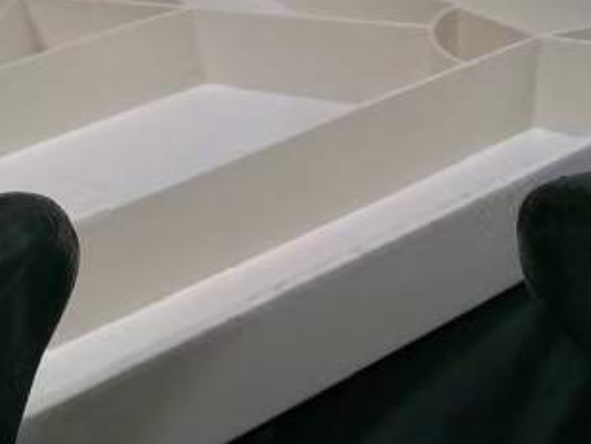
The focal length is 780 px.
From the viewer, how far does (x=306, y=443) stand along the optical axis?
0.492ft

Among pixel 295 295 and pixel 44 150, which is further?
pixel 44 150

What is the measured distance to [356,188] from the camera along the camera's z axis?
0.185 meters

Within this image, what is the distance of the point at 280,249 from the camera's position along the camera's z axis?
0.181m

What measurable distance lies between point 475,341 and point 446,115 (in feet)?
0.182

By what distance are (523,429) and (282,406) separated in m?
0.044

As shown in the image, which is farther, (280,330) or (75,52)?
(75,52)

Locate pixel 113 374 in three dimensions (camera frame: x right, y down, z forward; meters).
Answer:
(-0.030, 0.025, 0.129)

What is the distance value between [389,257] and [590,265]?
0.063 metres

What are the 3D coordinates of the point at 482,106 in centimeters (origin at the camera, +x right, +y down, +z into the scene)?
(4.7, -2.9, 19.7)

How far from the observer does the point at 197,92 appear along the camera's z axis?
0.256m

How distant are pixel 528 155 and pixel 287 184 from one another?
66 mm

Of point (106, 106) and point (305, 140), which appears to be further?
point (106, 106)

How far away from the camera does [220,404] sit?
0.145 meters

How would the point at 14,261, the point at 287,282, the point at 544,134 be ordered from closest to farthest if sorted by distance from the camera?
the point at 14,261 < the point at 287,282 < the point at 544,134

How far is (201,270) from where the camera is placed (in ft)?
0.569

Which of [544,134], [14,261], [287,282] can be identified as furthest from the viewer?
[544,134]

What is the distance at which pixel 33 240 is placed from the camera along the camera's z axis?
0.278ft

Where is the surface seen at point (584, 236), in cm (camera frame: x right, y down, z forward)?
(3.2, 0.1, 9.1)

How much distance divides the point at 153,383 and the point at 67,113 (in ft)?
0.435

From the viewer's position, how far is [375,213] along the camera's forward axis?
0.187 metres

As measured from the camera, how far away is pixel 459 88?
0.189 meters
